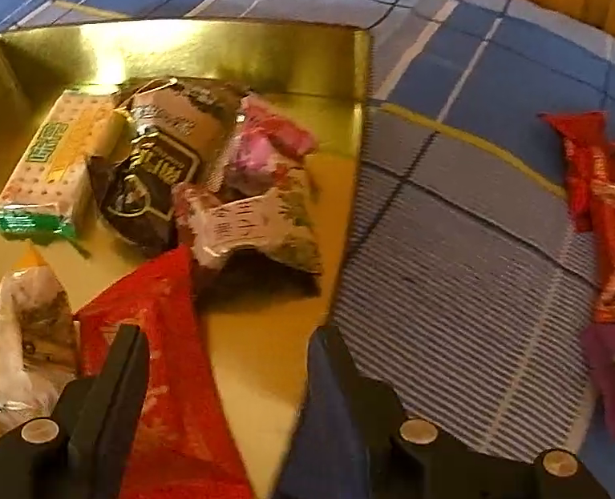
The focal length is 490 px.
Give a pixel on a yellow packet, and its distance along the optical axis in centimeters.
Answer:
(29, 344), 15.8 centimeters

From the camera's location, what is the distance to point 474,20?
336 mm

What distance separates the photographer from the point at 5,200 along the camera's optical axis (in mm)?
222

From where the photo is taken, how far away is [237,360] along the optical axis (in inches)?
7.86

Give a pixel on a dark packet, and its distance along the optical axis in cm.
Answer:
[157,176], 22.0 cm

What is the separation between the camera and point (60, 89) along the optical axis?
12.01 inches

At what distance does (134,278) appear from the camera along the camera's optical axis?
0.199 metres

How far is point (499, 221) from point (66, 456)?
0.723 ft

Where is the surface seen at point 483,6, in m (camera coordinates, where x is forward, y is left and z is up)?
(0.348, -0.150, 0.191)

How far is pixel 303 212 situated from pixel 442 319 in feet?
0.253

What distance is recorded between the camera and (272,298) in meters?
0.215

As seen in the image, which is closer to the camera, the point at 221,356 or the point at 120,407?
the point at 120,407

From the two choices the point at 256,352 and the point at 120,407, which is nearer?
the point at 120,407

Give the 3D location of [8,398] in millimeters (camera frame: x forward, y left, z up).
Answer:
(143, 101, -55)

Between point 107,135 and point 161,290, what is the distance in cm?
10.9

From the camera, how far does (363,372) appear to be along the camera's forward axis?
19.6cm

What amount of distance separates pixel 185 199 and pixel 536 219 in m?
0.176

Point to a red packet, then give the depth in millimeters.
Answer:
[173, 392], 167 millimeters

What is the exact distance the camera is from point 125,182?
0.217 metres

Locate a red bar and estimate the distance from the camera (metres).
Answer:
[610, 208], 0.223 metres

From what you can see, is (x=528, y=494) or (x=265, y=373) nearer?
(x=528, y=494)
